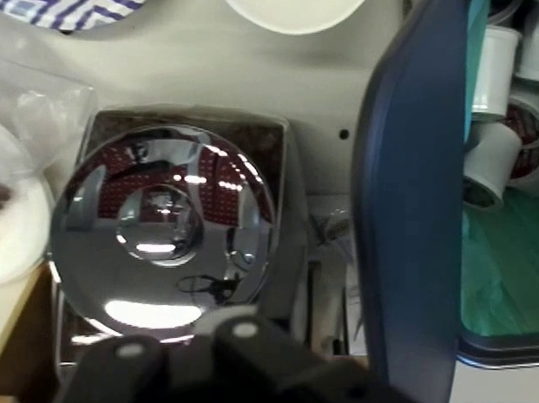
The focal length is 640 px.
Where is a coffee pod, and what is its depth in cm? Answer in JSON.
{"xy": [494, 140], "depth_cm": 40.3}
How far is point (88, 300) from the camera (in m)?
0.350
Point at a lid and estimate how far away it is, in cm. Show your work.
Position in the image: (162, 214)
Edge pixels: (50, 229), (271, 235)
Span in pixels = sqrt((271 - 50)**2 + (235 - 229)**2) = 221 px
Physical span ~ 12.3 cm
Distance from the camera = focal length * physical span / span in pixels = 640 * 12.3 / 221 = 35.6 cm
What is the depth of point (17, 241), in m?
0.555
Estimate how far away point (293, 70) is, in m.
0.477
